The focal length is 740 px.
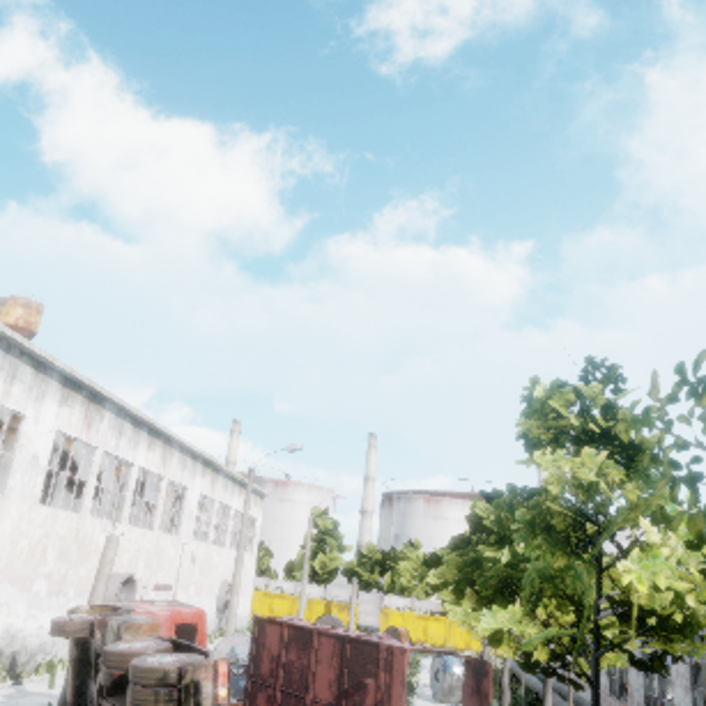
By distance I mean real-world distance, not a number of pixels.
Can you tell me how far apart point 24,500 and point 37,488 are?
85 cm

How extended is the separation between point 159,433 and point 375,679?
21.1m

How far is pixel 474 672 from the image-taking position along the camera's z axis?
56.7ft

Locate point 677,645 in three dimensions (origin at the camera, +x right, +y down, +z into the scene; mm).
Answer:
(6196, 5619, 15930)

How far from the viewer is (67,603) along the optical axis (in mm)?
27515

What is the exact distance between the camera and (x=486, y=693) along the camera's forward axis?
16638mm

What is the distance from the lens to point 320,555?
78.4m

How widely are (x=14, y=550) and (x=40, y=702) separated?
468 centimetres

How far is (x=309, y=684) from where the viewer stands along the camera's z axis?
61.0ft

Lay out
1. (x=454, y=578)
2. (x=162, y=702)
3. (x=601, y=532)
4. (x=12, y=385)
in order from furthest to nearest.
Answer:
(x=454, y=578) → (x=12, y=385) → (x=601, y=532) → (x=162, y=702)

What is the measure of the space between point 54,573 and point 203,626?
1052cm

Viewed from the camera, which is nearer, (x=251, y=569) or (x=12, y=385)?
(x=12, y=385)

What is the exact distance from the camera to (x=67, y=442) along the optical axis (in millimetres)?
32192

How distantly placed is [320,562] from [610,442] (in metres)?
64.8

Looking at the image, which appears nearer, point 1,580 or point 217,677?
point 217,677

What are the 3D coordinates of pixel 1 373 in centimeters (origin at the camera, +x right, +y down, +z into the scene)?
(-1095, 61, 2175)

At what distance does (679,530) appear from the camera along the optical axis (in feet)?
14.2

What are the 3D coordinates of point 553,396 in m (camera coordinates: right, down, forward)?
(4.50, 0.92, 17.95)

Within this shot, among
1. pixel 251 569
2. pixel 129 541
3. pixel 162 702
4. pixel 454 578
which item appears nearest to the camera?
pixel 162 702

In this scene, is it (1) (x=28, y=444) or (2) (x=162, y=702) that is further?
(1) (x=28, y=444)

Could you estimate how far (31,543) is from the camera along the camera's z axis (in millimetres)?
24472

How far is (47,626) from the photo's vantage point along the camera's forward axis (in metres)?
26.1

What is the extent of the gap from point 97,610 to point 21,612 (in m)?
7.87
